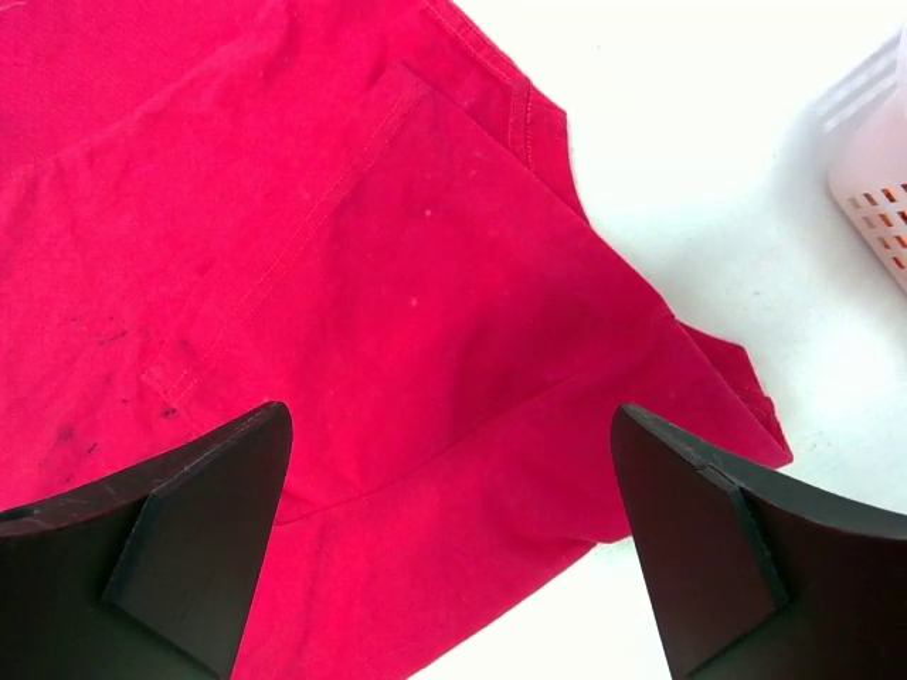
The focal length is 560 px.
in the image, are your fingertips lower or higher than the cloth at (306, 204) Lower.
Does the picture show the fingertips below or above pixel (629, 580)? Above.
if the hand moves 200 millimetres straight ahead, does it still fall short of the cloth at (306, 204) No.
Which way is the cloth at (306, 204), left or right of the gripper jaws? Left.
